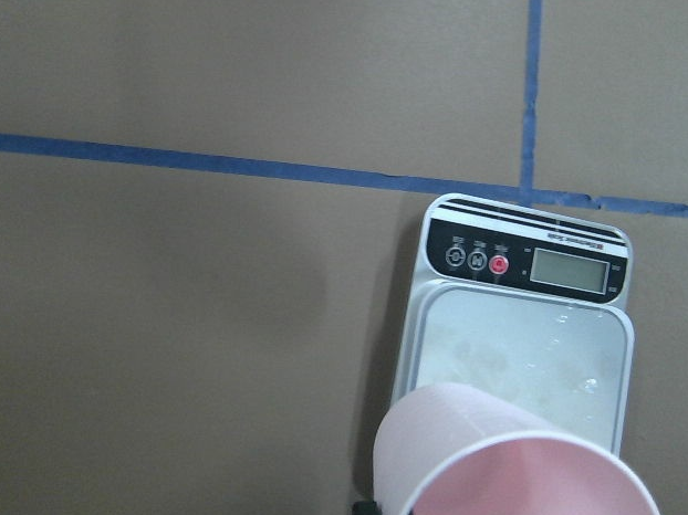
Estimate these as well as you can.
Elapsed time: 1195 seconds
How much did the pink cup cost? I can't tell the cup's price from the photo.
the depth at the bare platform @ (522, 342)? 0.306 m.
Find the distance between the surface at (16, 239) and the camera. 0.284 m.
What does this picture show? A pink cup is held in front of a white electronic scale on a brown surface marked with strips of blue tape.
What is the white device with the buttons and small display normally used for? Weighing things
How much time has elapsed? The elapsed time is 1195 seconds.
